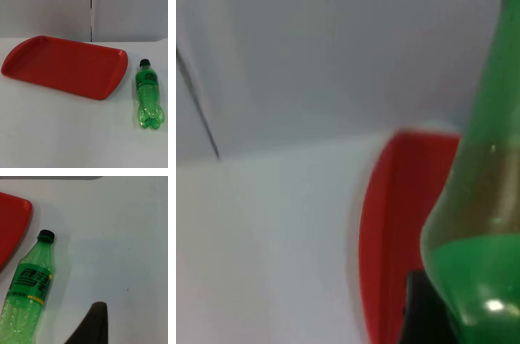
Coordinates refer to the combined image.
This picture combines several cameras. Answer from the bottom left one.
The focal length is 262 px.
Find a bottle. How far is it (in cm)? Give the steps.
Location: (26, 288)
Edges: (10, 283), (47, 297)
Apparent span = √((47 - 10)² + (297 - 283)²) = 40 px
Actual span ≈ 6.4 cm
Depth = focal length × actual span / apparent span = 262 × 6.4 / 40 = 41.9 cm
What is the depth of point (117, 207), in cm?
59.1
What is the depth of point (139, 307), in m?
0.467
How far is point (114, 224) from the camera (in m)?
0.567
